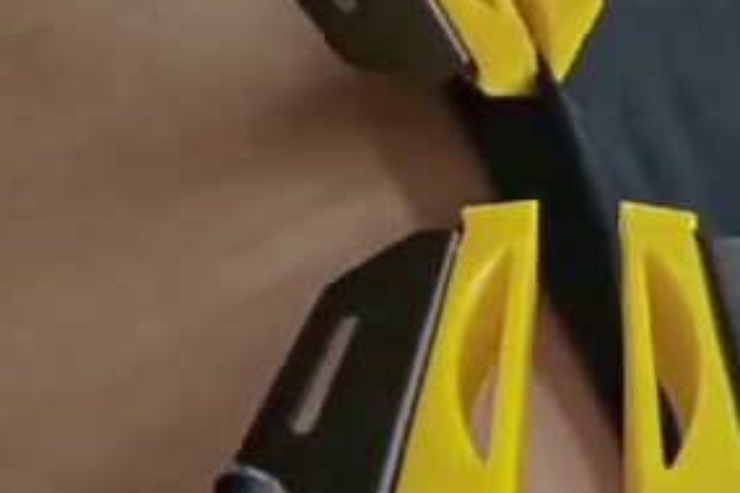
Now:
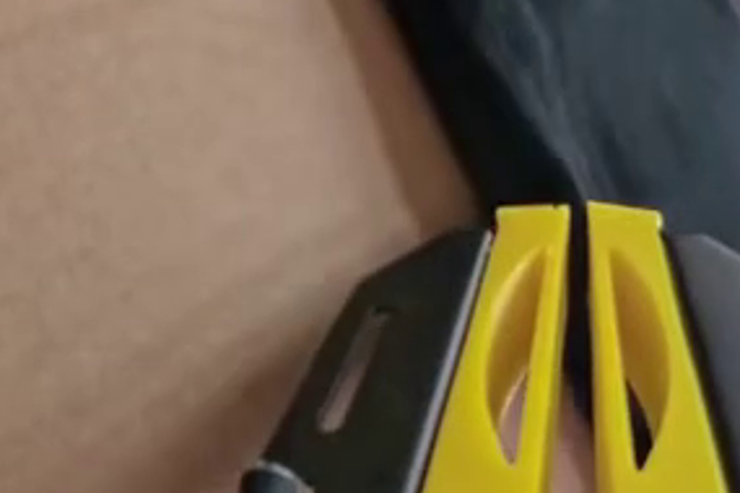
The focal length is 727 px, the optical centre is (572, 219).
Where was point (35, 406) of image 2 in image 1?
[66, 317]
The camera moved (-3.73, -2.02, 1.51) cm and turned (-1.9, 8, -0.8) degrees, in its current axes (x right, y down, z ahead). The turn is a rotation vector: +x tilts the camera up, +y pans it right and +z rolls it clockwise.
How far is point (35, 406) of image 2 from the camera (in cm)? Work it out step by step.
Match in image 1: (66, 317)
Lens distortion: too large to triangulate
Depth by eye ≈ 11.9 cm
